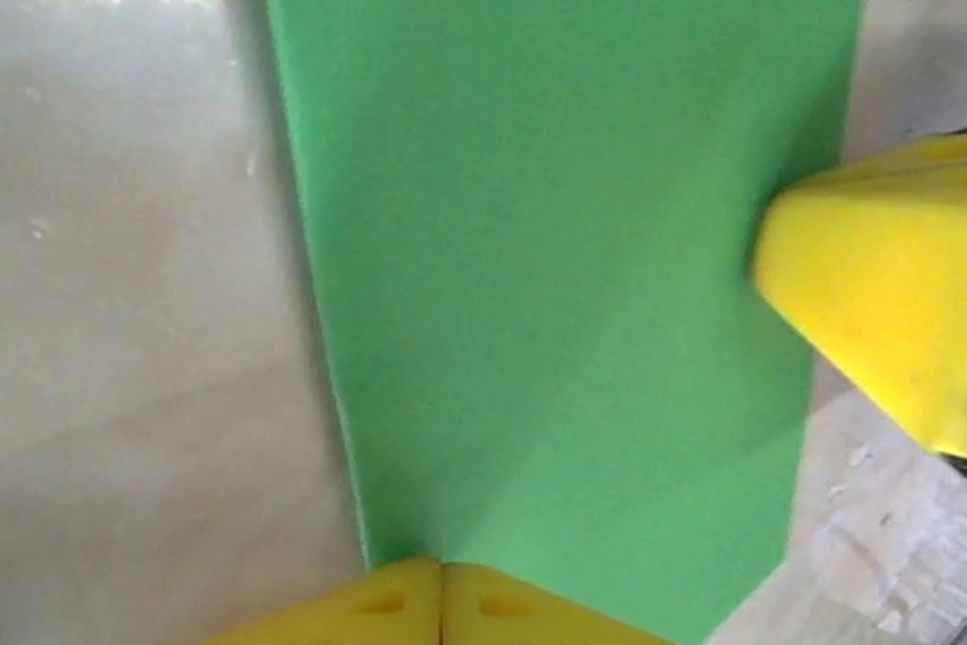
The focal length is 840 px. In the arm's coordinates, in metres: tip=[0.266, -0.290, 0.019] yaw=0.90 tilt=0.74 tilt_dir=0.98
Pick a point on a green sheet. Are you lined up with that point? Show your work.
Green sheet: at (565, 5)
Going straight down, the gripper lands at: (411, 579)
Offset right in the picture ≈ 0.019 m
Offset up in the picture ≈ 0.063 m
Picture right, in the arm's axes = (cos(yaw), sin(yaw)) = (cos(0.90), sin(0.90)) = (0.622, 0.783)
Picture up, in the arm's axes = (-sin(yaw), cos(yaw)) = (-0.783, 0.622)
Move = offset right × picture right + offset up × picture up = 0.019 × (0.622, 0.783) + 0.063 × (-0.783, 0.622) = (-0.038, 0.054) m
Goal = tip + move = (0.266, -0.290) + (-0.038, 0.054) = (0.228, -0.236) m
Distance to move = √((-0.038)² + 0.054²) = 0.066 m
Lined up (within 0.02 m)? 0.066 ≥ 0.02, so no
